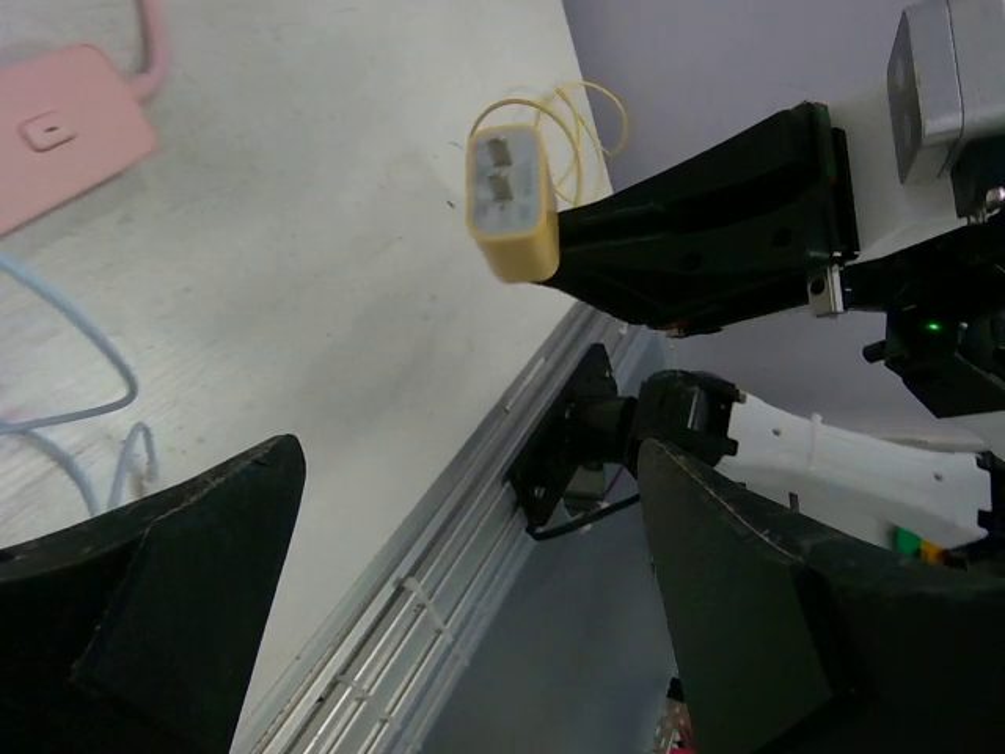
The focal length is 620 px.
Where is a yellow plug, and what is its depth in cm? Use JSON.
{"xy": [511, 192], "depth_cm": 19.9}
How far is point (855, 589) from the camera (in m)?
0.06
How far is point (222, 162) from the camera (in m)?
0.31
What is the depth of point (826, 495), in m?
0.48
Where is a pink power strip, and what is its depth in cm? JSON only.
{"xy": [74, 126], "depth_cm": 22.7}
